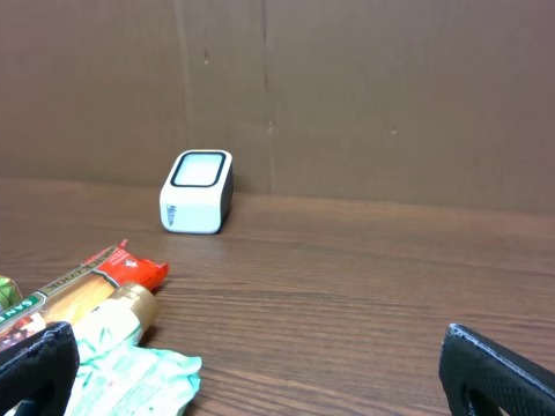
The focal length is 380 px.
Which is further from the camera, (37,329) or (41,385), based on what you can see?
(37,329)

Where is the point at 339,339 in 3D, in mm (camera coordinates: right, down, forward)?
(57, 121, 351)

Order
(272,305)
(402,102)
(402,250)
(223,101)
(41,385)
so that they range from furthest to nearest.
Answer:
(223,101), (402,102), (402,250), (272,305), (41,385)

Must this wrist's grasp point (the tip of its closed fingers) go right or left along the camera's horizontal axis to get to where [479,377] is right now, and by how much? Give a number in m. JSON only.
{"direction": "right", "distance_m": 0.048}

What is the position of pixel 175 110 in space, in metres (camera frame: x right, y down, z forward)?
(-0.179, -0.171, 0.644)

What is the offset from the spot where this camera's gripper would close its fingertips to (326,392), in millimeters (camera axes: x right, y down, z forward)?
(44, 112, 204)

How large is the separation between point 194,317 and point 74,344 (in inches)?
11.70

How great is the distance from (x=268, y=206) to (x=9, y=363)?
55.4cm

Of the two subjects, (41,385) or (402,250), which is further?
(402,250)

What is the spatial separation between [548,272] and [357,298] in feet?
0.749

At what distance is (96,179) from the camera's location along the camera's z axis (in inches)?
29.46

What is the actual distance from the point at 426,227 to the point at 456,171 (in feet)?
0.347

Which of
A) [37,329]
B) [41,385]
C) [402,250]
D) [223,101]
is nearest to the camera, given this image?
[41,385]

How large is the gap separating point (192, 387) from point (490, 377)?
0.246 meters

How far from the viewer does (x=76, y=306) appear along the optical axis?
337 mm

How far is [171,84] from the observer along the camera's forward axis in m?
0.626

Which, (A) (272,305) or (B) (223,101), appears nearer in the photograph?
(A) (272,305)

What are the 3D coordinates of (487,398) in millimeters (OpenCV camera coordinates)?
(44, 40, 80)

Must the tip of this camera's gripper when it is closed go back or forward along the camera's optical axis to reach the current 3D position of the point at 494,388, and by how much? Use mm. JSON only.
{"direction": "back", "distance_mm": 18}

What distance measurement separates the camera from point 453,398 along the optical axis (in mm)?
90

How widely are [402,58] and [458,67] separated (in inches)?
2.91

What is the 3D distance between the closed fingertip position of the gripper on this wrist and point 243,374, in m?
0.244

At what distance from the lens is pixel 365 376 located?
31.3cm

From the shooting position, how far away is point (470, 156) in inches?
22.23

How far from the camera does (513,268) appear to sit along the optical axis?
0.450m

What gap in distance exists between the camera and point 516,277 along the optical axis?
43.4 centimetres

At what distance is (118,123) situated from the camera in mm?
681
